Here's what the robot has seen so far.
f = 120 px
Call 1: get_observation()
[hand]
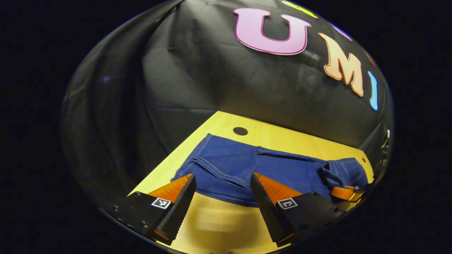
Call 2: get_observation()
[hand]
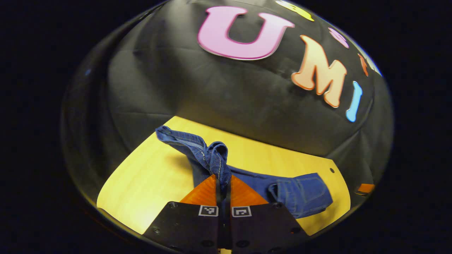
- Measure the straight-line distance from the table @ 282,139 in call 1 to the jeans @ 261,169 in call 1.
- 21.7 cm.
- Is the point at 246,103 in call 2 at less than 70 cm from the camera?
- Yep.
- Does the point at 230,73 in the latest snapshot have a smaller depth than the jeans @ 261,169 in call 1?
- Nope.
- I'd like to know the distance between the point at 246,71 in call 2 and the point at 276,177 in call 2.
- 41.6 cm.
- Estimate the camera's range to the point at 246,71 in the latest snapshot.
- 33.5 cm.
